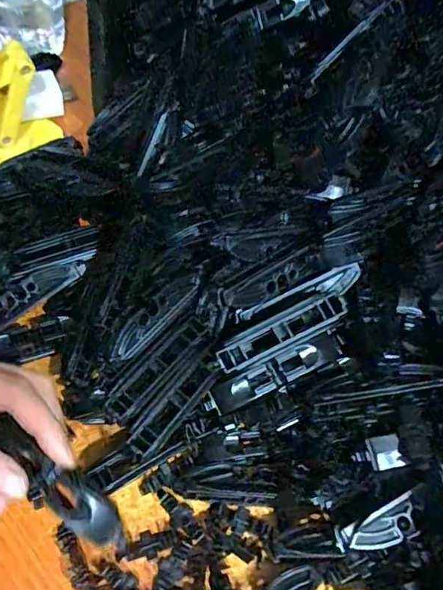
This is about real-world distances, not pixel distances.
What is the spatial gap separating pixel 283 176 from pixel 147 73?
0.432 ft

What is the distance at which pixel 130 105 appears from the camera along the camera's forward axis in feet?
1.21

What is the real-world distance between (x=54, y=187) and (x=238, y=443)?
21.7 centimetres

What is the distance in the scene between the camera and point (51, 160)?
35.5cm

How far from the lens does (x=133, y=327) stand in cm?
27.8

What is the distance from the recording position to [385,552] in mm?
248

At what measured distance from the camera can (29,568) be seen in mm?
243

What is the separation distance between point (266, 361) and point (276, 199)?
11.3 centimetres

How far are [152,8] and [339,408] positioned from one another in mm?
299

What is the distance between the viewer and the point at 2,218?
0.34 meters

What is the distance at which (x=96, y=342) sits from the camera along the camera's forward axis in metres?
0.28

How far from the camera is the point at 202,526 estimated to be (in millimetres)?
268

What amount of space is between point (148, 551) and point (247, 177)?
0.764ft

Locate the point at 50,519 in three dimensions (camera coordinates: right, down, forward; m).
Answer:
(-0.095, 0.123, 0.257)

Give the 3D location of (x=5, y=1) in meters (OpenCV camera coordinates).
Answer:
(-0.189, -0.250, 0.419)

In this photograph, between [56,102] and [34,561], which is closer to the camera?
[34,561]

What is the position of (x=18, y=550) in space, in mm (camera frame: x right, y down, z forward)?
(-109, 135, 246)

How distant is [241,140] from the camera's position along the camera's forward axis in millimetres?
344

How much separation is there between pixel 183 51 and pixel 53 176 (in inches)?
5.18
